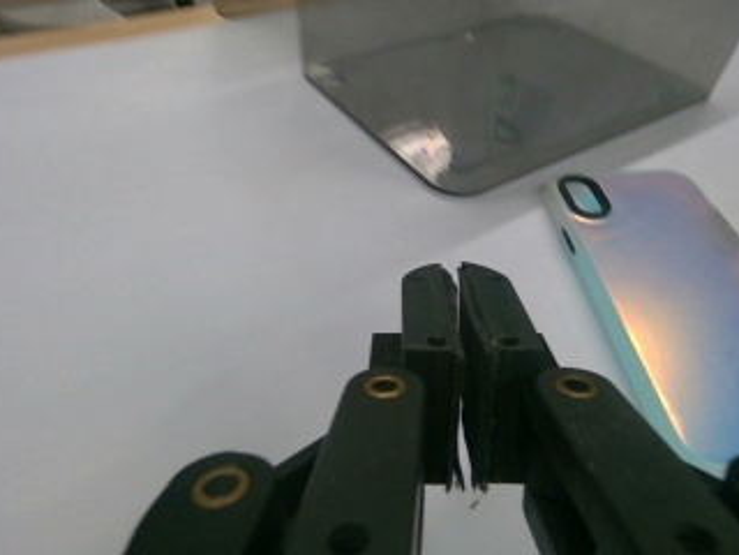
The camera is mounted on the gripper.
The case at (696, 313) to the spot at (668, 292), how far? -> 13 mm
The spot at (668, 77) to the spot at (165, 107), how far? -> 284 mm
The spot at (361, 280) to the spot at (296, 396), how far? -> 56 mm
The spot at (317, 167) to the spot at (506, 343), how far? -> 194 mm
Please tell me the depth of the case at (696, 313) as seen from the camera. -> 190 mm
depth of the spot at (361, 280) -> 202 mm
Can you tell how far the spot at (668, 77) is from the camera? -> 268 mm
Which one is less deep in the scene, the spot at (668, 292) or the spot at (506, 343)? -> the spot at (506, 343)
